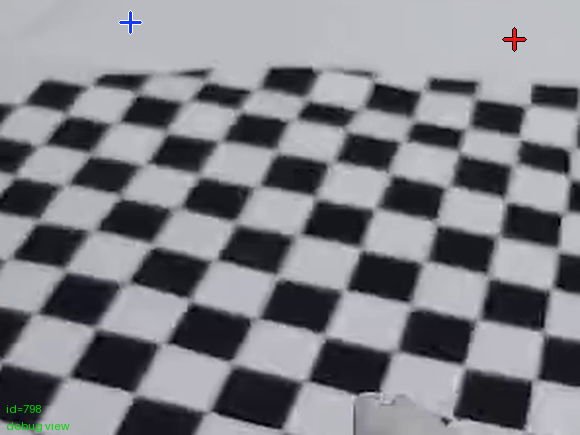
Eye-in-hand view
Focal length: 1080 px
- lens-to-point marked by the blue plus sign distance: 44.7 cm
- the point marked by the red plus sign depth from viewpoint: 43.8 cm
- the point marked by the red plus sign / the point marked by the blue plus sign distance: 16.3 cm
